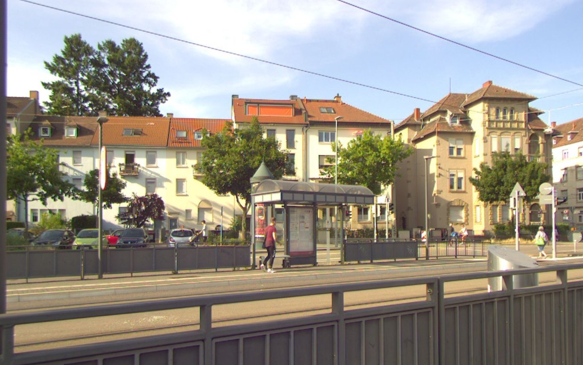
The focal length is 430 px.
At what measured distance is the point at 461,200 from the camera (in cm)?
5371

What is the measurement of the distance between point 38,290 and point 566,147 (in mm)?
82731

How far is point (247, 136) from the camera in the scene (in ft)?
127

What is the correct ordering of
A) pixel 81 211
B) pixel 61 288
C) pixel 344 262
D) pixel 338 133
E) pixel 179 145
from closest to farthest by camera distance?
pixel 61 288 → pixel 344 262 → pixel 81 211 → pixel 179 145 → pixel 338 133

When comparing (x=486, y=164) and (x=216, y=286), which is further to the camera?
(x=486, y=164)

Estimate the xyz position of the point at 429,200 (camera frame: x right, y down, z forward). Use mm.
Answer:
(16501, 2131, 54176)

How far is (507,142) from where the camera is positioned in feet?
175

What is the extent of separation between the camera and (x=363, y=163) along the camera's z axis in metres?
39.6

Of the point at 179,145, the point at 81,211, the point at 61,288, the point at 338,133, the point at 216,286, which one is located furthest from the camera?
the point at 338,133

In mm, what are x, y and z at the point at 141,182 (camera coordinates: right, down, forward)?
(-16495, -83, 46591)

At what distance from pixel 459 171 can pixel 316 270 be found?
45151 mm

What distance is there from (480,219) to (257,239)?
4449cm

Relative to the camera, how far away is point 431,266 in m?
16.1

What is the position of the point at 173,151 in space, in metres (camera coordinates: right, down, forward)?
(-13.13, -3.34, 47.64)

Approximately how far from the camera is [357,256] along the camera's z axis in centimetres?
1823

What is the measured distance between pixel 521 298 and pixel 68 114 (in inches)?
2070

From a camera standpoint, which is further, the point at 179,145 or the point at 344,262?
the point at 179,145

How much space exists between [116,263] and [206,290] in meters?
4.04

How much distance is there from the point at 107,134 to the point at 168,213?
10693 millimetres

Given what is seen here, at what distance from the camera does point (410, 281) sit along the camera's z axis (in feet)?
39.9

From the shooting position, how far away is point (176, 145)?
1877 inches

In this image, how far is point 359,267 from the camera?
566 inches

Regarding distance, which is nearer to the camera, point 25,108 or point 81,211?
point 81,211
